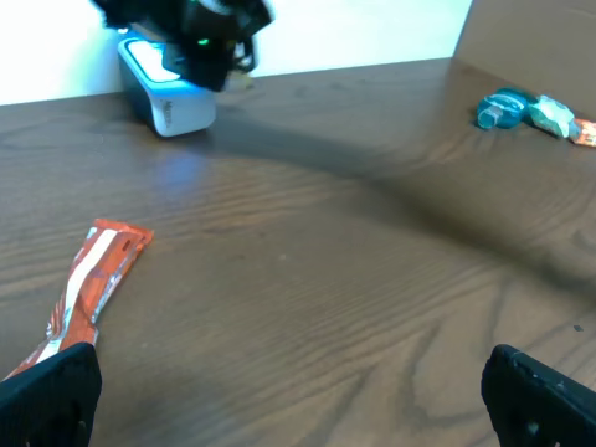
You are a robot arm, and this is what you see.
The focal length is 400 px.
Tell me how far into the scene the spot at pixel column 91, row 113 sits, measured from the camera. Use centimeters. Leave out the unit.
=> 53.0
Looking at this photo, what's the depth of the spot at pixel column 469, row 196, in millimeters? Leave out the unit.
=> 521
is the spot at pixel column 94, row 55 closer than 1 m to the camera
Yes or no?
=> yes
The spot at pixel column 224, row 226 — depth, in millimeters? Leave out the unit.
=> 400
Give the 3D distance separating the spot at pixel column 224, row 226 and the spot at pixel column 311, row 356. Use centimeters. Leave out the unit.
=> 16.1
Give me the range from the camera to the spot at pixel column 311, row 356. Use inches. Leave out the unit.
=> 11.9
